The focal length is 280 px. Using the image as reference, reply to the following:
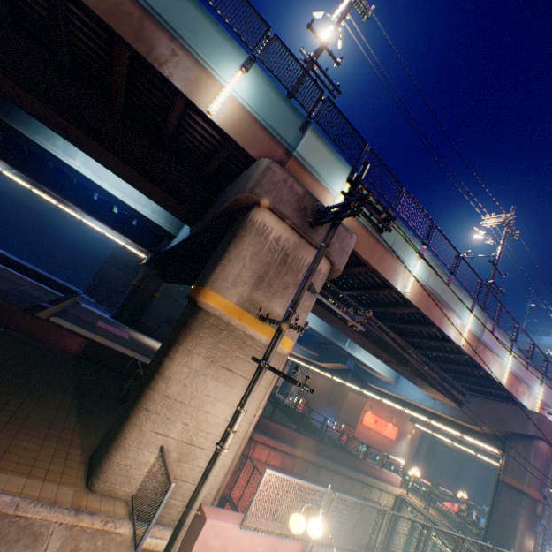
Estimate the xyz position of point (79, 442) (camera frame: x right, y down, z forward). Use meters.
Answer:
(-5.13, 4.34, 7.45)

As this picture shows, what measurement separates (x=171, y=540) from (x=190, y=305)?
4830 mm

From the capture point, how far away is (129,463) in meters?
6.37

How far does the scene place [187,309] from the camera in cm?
783

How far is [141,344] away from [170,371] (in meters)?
22.7

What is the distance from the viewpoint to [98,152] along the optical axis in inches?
408

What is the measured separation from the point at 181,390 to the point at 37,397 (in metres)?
5.03

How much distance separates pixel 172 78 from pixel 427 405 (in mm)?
25789

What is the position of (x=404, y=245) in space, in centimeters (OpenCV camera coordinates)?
(551, -134, 1212)

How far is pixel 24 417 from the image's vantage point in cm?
722

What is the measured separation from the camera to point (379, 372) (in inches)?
948

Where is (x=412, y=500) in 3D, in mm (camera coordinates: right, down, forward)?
(11202, 18312, 23226)

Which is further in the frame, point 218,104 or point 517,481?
point 517,481

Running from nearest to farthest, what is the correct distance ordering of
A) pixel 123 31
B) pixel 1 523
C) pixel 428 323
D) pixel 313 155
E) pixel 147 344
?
pixel 1 523, pixel 123 31, pixel 313 155, pixel 428 323, pixel 147 344

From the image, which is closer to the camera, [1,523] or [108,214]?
[1,523]

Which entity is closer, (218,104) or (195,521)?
(195,521)

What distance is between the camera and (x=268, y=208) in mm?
8086

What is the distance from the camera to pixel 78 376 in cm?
1148

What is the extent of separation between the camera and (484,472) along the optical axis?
73.8 metres

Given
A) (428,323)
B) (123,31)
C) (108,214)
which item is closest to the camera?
(123,31)

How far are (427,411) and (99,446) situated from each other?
2442 cm

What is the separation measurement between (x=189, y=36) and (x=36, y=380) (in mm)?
11590

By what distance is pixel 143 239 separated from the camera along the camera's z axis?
2541 centimetres
